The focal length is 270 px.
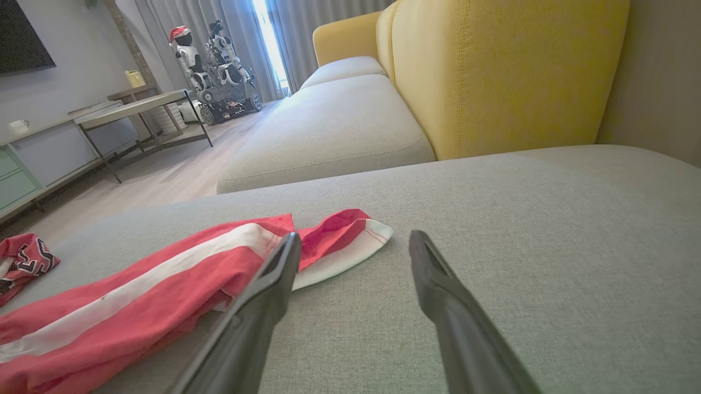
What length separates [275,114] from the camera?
1.040 meters

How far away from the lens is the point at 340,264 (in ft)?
0.880

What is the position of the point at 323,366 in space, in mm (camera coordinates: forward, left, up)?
(197, 20, -108)

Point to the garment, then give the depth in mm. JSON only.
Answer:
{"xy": [136, 295], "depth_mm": 218}

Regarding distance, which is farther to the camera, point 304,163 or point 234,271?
point 304,163

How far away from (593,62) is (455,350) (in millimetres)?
632

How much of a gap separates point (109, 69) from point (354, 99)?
3093mm

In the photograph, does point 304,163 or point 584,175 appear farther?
point 304,163

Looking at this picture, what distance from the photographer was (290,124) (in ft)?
2.777

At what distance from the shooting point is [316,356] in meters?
0.204

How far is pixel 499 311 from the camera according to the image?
20.3cm

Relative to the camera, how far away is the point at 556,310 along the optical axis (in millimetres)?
195

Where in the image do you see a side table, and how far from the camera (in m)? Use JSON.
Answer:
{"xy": [136, 109], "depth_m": 1.859}

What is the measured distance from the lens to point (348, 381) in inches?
7.34

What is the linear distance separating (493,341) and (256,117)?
3.259 meters

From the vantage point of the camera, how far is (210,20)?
3122 millimetres

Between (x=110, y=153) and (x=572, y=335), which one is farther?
(x=110, y=153)

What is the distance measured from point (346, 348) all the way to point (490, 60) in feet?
1.699

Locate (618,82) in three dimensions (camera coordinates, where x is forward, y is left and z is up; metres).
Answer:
(0.471, -0.493, 0.252)
